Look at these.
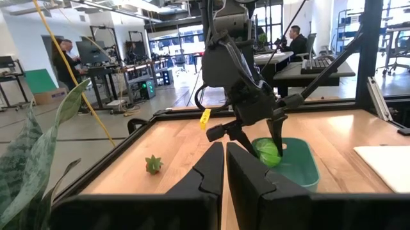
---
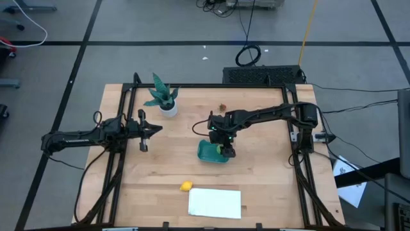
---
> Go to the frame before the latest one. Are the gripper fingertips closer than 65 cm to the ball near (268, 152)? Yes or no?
yes
